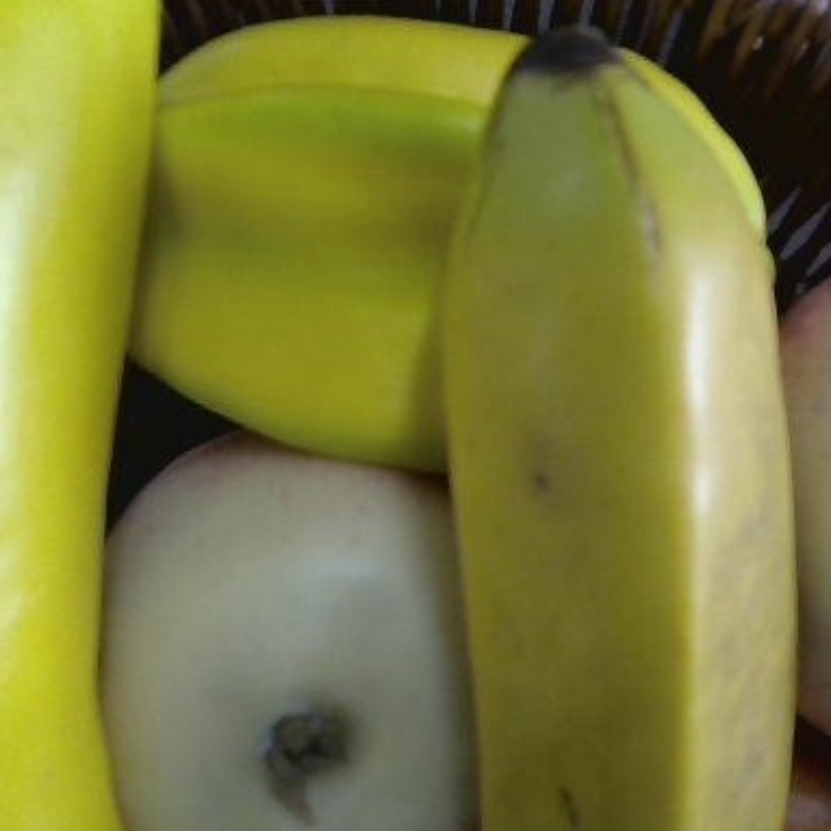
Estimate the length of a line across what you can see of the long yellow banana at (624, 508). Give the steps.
True span ≈ 3.8 cm
Edge pixels: (456, 513), (788, 504)
Span in pixels = √((788 - 456)² + (513 - 504)²) = 332 px
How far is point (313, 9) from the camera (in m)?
0.168
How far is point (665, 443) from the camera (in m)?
0.100
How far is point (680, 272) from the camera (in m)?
0.098
